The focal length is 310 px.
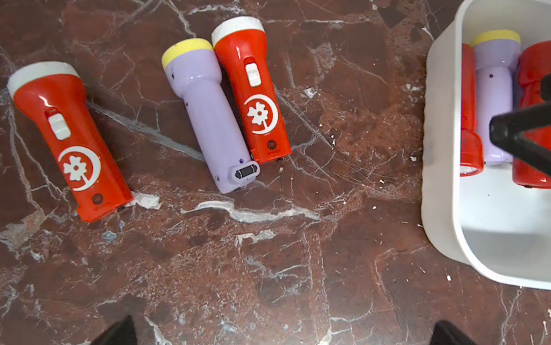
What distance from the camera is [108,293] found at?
0.26m

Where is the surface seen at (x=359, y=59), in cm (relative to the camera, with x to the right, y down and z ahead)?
(8.9, -11.2, 31.7)

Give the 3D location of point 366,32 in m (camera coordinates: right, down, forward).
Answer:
(0.098, -0.140, 0.321)

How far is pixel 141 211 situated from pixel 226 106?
113 millimetres

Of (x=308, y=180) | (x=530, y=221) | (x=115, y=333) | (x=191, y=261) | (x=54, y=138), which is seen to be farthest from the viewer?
(x=530, y=221)

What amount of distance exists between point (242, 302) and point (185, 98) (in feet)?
0.56

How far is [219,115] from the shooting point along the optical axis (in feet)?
0.83

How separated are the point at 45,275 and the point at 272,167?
20.5 cm

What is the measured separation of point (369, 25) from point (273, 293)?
0.27m

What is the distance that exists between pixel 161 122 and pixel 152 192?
6.0 centimetres

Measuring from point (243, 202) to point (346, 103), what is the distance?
0.14 meters

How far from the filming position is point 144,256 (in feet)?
0.87

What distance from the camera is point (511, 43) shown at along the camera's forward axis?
0.29 m

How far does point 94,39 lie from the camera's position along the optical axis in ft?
0.93

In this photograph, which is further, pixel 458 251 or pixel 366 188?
pixel 366 188

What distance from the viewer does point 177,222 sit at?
0.894 ft

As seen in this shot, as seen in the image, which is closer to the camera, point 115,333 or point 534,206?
point 115,333

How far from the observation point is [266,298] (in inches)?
10.82

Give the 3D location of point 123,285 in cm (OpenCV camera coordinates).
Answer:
(-12.7, 8.8, 26.1)

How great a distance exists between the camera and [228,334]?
26.7 cm

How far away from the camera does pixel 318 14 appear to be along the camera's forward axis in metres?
0.32

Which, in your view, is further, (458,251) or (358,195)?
(358,195)

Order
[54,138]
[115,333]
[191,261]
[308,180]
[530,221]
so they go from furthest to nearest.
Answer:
[530,221]
[308,180]
[191,261]
[54,138]
[115,333]
